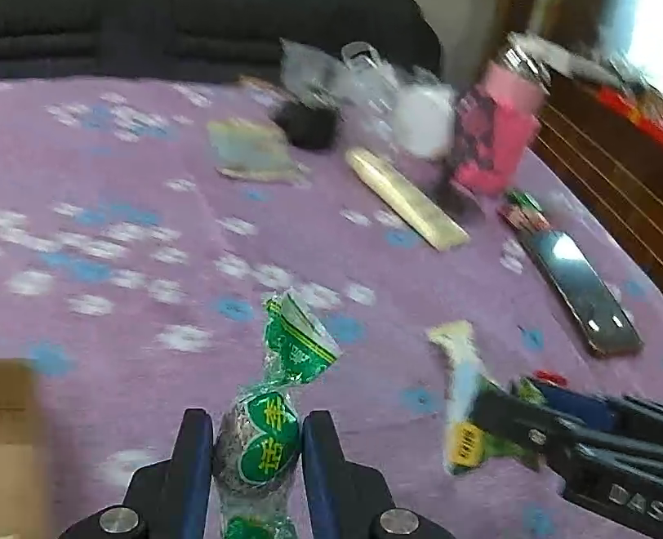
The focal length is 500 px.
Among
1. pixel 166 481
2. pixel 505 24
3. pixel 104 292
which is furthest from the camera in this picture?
pixel 505 24

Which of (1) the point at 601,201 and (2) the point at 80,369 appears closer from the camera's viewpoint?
(2) the point at 80,369

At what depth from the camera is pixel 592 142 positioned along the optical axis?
1.134 meters

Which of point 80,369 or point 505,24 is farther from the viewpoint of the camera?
point 505,24

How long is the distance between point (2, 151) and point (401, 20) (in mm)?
1388

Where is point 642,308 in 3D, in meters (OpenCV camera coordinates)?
(0.330, 0.035, 0.455)

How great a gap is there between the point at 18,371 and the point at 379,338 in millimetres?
227

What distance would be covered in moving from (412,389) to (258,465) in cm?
22.0

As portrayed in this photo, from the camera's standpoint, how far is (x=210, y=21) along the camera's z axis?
1.265 m

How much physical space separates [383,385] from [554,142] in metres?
1.223

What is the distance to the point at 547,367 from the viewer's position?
14.24 inches

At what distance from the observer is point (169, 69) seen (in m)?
1.270

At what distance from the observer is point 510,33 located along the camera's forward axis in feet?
4.931

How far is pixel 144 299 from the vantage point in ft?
1.012

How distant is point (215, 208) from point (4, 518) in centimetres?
29.4

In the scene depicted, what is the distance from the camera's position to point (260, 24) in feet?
4.335

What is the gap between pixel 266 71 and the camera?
136.4 cm

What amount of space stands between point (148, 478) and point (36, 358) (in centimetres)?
21.3

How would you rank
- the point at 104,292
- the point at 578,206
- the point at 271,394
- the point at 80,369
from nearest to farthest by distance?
1. the point at 271,394
2. the point at 80,369
3. the point at 104,292
4. the point at 578,206

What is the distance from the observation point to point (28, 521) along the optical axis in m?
0.177

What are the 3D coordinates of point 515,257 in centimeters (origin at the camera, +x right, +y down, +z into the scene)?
(18.1, -1.3, 47.0)

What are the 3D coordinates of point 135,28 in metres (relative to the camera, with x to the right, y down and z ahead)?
(-0.512, -0.672, 1.185)

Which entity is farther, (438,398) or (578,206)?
(578,206)
